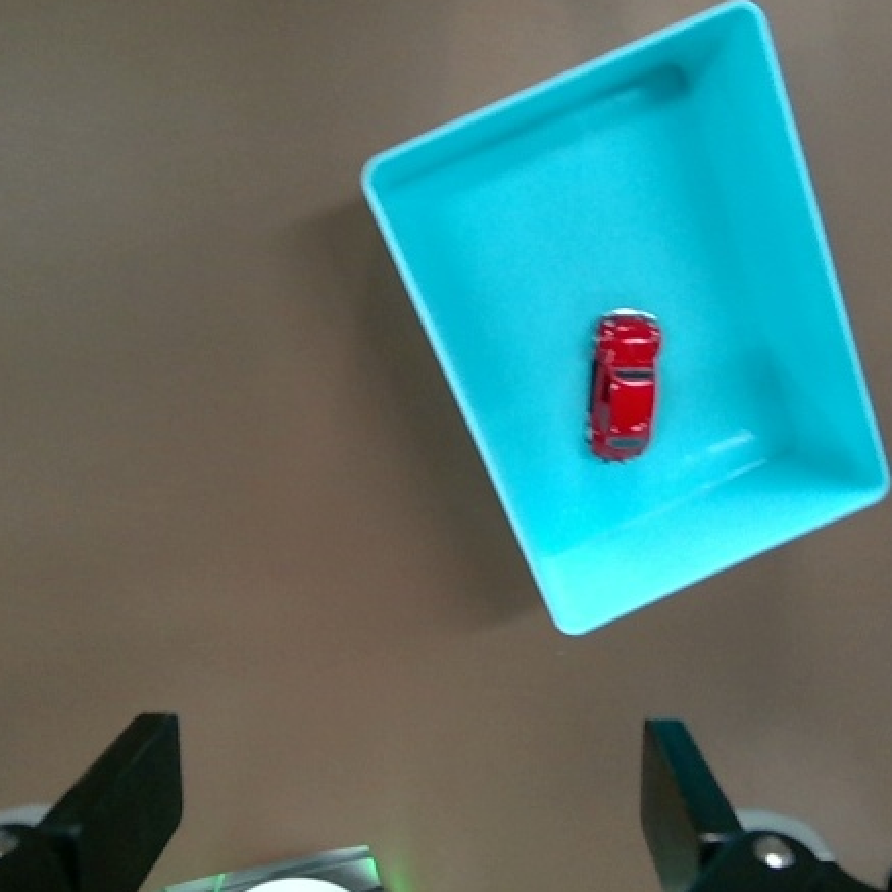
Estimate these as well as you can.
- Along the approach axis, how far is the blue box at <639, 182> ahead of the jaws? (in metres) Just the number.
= 0.380
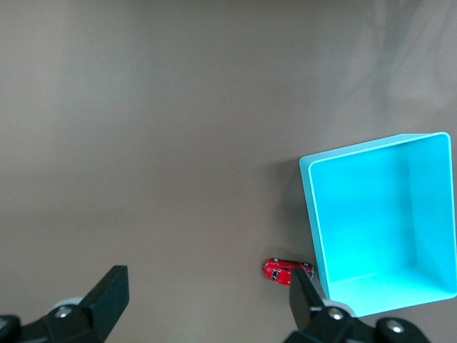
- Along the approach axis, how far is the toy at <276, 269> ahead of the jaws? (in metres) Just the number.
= 0.383
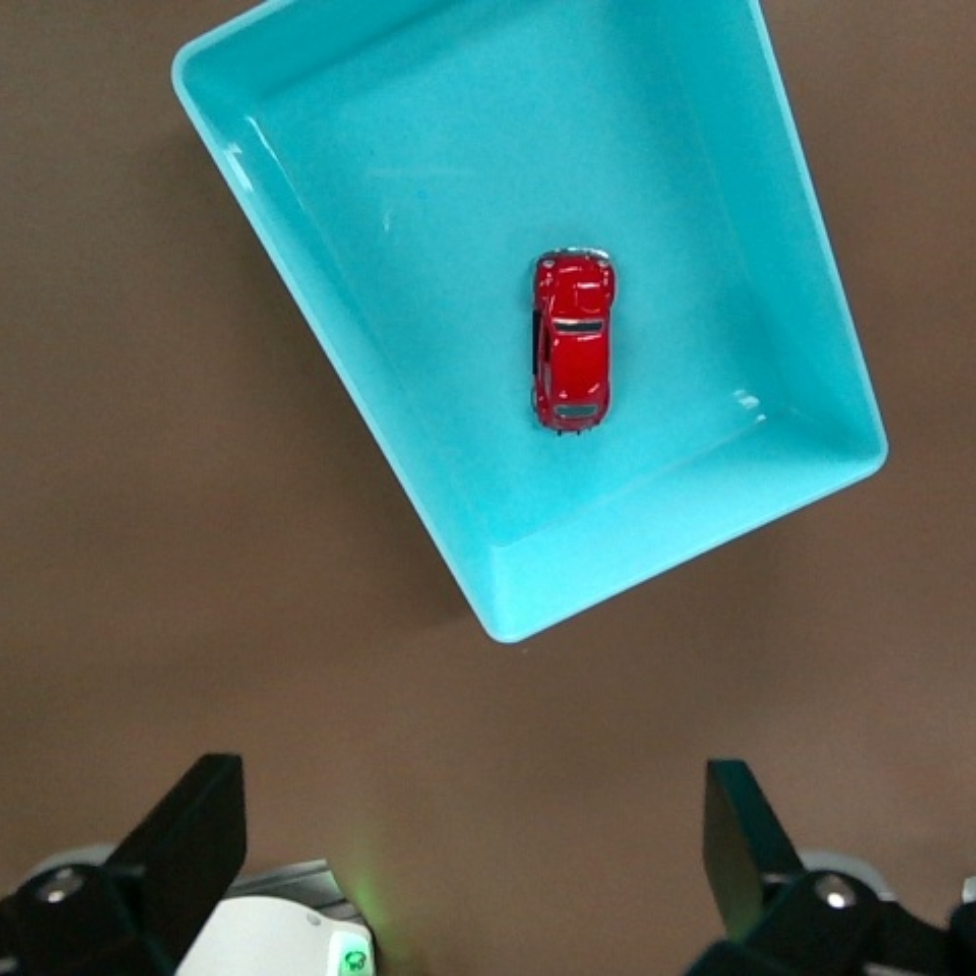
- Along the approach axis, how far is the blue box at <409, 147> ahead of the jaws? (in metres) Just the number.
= 0.293
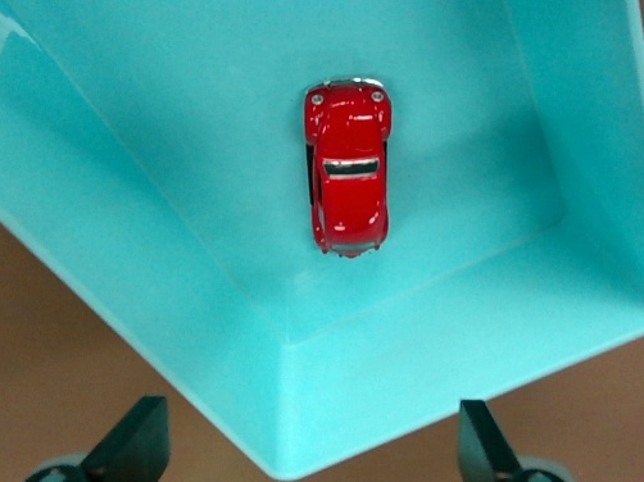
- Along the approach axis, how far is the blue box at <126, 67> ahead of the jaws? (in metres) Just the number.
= 0.115
